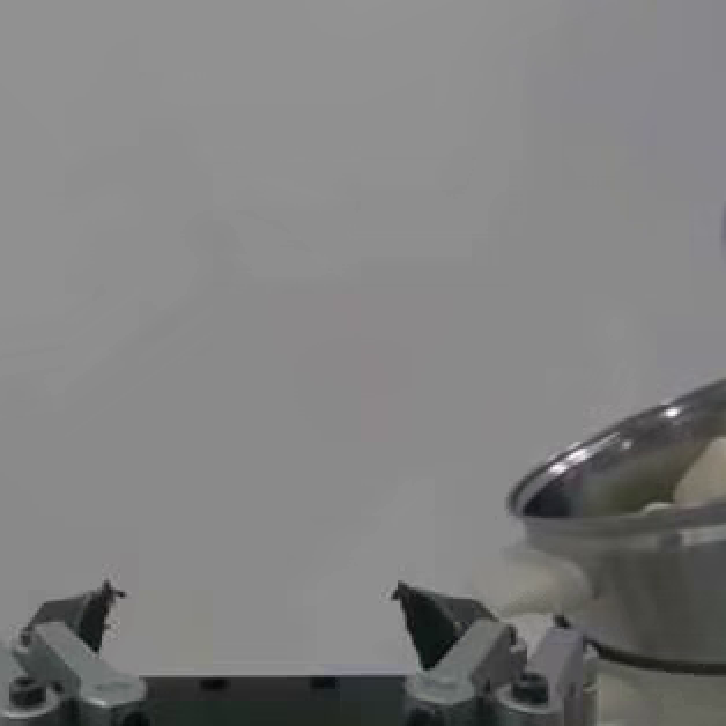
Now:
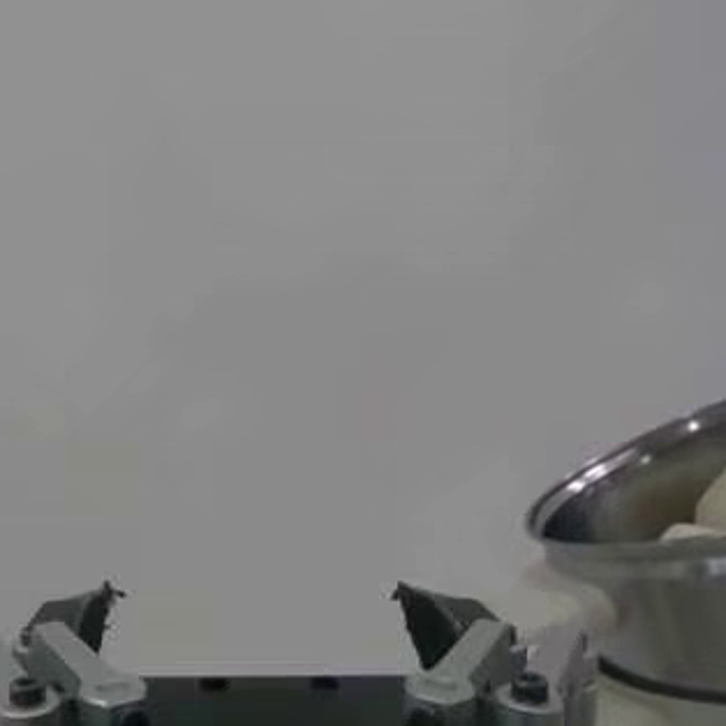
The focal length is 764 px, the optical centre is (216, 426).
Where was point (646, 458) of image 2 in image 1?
[627, 443]
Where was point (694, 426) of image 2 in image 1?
[673, 413]
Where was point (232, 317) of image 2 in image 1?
[221, 303]
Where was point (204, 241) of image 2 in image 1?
[195, 227]
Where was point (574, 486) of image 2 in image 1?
[556, 469]
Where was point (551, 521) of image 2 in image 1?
[533, 500]
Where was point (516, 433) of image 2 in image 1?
[501, 420]
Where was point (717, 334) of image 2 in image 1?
[699, 323]
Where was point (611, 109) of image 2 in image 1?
[597, 101]
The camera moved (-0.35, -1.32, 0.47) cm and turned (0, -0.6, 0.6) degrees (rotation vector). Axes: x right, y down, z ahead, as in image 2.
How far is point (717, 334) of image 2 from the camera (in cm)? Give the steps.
In image 1: (699, 323)
Lens distortion: small
With the camera's turn undone = (699, 323) rotated by (0, 0.6, -0.6) degrees = (709, 317)
Parallax in y = 317 - 334 = -17 px
Pixels from centre = 317 - 426 = -109 px
Depth = (focal length * move down - pixels from centre * move ahead) / parallax = (764 * (-1.32) - (-109) * 0.47) / (-17) = (-1008.48 - (-51.23)) / (-17) = -957.25 / (-17) = 56.3 cm
